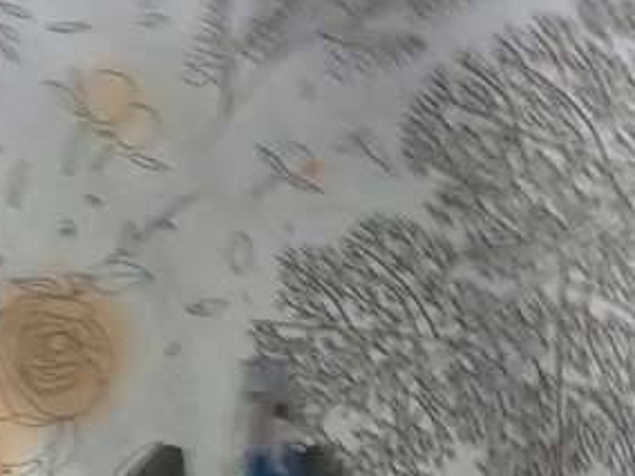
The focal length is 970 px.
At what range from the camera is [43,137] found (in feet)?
0.598

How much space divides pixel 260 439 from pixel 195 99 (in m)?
0.066

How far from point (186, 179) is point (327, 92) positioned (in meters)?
0.030

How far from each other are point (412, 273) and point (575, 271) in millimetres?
29

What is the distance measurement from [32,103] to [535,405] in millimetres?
109

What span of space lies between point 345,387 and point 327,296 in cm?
1.8

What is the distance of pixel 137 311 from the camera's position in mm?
185

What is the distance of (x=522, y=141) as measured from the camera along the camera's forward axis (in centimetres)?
17.3

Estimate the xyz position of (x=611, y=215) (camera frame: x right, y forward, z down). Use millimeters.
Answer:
(50, 173, -3)

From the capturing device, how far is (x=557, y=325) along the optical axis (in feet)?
0.581

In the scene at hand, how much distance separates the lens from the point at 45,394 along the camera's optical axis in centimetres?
19.0

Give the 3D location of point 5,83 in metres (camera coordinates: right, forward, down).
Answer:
(-0.059, 0.182, -0.029)

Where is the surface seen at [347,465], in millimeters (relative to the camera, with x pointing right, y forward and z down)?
(6, 185, 44)

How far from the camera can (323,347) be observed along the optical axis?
0.182 meters

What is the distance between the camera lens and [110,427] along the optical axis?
7.46 inches

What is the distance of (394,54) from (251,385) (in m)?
0.066

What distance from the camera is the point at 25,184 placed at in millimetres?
184

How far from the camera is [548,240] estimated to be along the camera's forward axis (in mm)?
175
